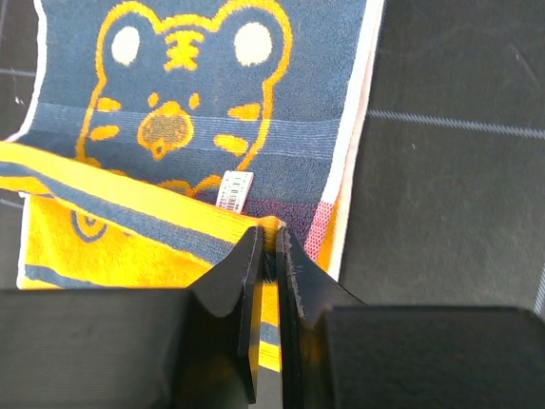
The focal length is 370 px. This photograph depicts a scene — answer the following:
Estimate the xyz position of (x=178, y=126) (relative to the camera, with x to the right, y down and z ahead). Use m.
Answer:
(-0.059, -0.048, 0.232)

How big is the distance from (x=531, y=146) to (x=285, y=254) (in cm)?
14.6

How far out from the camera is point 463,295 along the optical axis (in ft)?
0.631

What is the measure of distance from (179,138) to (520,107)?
0.189m

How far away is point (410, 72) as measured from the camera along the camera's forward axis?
202 millimetres

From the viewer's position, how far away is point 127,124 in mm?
246

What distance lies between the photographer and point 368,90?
0.677 feet

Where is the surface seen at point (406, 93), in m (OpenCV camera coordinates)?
(0.074, -0.061, 0.202)

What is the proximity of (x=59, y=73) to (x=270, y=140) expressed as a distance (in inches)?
6.97

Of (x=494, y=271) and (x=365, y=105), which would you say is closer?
(x=494, y=271)

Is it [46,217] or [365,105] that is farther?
[46,217]

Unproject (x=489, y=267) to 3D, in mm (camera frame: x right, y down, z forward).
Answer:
(111, 32, 188)

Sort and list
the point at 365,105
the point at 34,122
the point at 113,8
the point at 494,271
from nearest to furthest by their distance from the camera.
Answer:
the point at 494,271
the point at 365,105
the point at 113,8
the point at 34,122

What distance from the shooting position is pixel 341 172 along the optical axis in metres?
0.196

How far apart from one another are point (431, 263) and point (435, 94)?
91 millimetres

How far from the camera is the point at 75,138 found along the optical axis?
0.853 ft

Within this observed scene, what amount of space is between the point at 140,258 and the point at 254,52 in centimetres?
15.2

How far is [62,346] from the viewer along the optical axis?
32 millimetres

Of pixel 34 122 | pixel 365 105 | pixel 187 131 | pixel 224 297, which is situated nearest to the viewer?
pixel 224 297

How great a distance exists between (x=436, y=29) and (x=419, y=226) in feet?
0.351

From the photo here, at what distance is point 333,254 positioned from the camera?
0.687 feet

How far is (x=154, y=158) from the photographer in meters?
0.235

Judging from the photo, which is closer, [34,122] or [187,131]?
[187,131]
